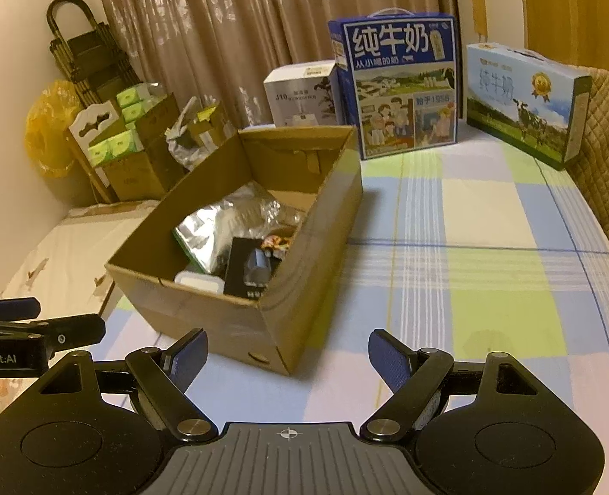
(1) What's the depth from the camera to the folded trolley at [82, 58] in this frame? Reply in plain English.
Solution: The camera is 126.3 centimetres from the folded trolley at [82, 58].
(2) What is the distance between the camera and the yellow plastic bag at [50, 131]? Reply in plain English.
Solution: It's 107.2 centimetres away.
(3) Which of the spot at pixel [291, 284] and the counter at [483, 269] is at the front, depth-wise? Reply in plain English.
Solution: The spot at pixel [291, 284].
